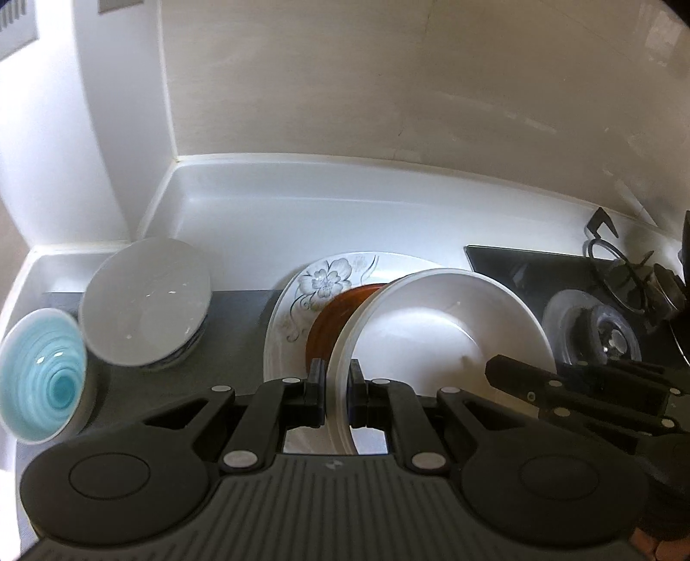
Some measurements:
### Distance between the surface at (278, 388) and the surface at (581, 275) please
Close to 477 millimetres.

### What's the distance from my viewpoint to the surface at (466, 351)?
171 millimetres.

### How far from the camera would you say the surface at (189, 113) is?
293 millimetres or so.

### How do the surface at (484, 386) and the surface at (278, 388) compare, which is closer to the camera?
Going with the surface at (278, 388).

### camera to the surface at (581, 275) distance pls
It's 377 millimetres away.

